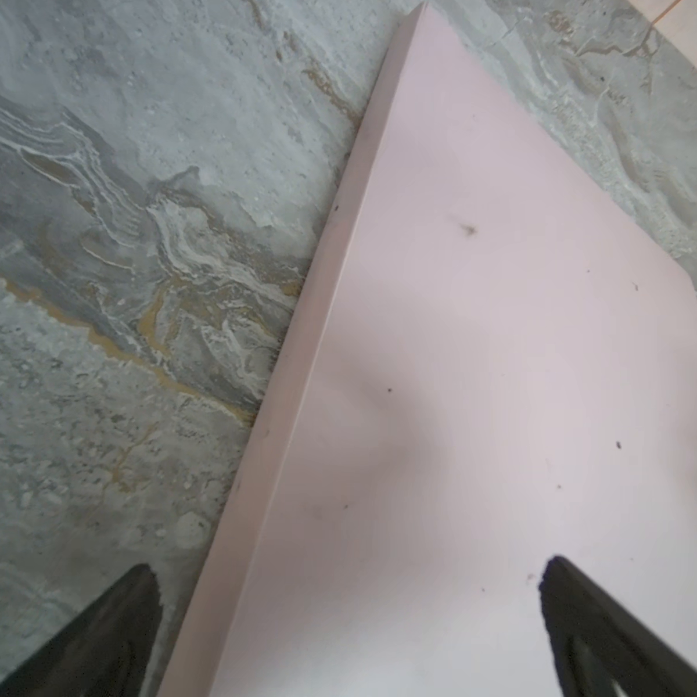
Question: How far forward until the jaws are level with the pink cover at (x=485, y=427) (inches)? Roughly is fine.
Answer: 2 inches

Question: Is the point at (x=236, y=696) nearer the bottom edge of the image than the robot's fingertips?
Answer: yes

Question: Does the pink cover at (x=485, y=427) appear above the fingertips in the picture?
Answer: yes

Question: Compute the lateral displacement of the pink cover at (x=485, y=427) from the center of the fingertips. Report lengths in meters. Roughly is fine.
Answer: right by 0.05 meters

